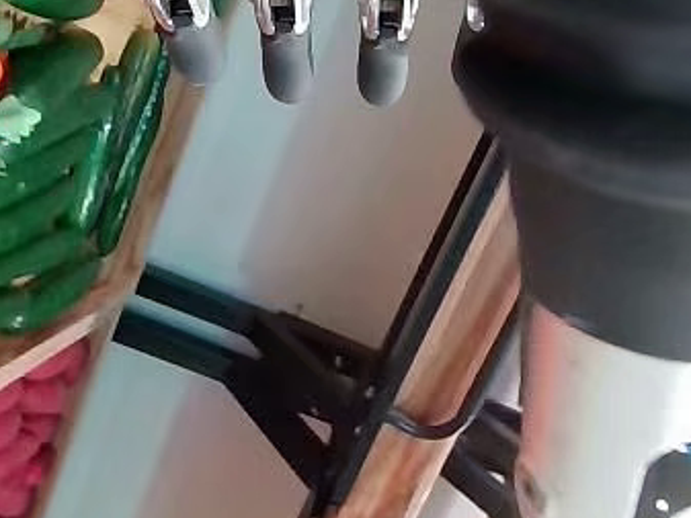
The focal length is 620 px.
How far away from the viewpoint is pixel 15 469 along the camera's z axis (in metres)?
0.67

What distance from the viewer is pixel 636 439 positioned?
0.08m

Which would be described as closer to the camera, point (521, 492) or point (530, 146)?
point (530, 146)

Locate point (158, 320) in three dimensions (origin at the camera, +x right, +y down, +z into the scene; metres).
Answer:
(-0.262, 0.086, 0.878)

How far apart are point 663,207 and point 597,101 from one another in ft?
0.04

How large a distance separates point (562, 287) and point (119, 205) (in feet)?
1.97

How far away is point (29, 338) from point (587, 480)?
1.938 ft

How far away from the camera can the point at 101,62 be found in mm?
524

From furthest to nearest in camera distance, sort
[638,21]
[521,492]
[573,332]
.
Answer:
[521,492]
[573,332]
[638,21]

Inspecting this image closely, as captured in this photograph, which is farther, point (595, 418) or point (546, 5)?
point (595, 418)

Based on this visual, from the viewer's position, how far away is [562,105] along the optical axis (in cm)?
6.2

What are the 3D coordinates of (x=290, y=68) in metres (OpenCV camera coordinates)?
(-0.017, -0.059, 0.192)

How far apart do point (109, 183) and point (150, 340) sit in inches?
13.54

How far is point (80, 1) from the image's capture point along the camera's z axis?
469 millimetres

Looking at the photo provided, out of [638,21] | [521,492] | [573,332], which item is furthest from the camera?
[521,492]

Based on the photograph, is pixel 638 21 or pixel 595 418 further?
pixel 595 418

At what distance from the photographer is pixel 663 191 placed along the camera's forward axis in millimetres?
60

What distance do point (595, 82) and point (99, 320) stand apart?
716mm

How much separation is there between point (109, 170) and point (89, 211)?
4.3 centimetres

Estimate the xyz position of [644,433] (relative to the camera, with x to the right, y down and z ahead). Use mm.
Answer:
(40, 23, 83)

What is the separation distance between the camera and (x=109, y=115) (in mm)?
557

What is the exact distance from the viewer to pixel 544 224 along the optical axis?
7.5cm

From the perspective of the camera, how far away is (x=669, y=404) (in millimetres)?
79
